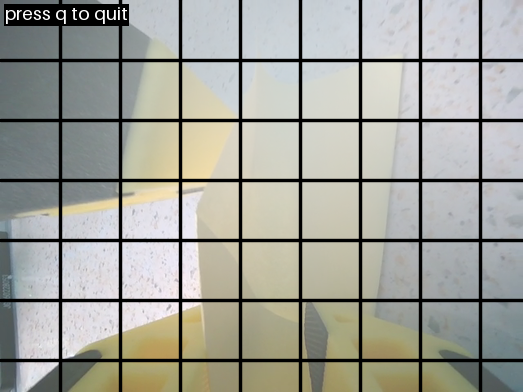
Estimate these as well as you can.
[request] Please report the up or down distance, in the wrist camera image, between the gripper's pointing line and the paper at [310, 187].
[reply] Up 0.022 m.
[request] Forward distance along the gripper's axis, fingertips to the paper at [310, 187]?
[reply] About 0.043 m.
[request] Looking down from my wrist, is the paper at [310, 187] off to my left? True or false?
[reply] False.
